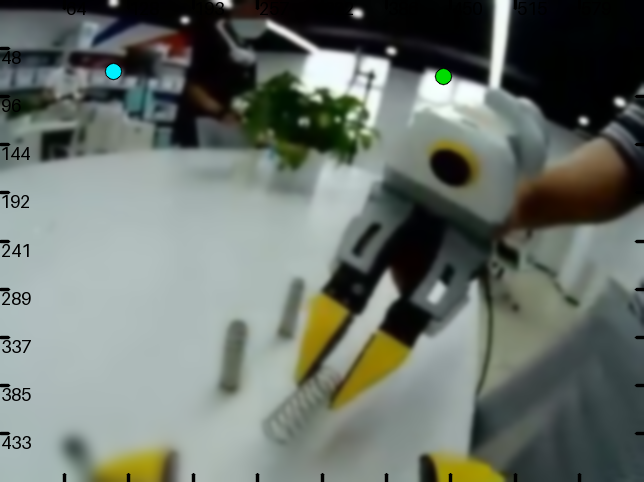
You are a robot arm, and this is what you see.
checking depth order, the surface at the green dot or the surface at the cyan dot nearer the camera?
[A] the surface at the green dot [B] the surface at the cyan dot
B
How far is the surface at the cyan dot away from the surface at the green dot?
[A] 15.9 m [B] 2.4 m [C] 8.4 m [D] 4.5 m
D
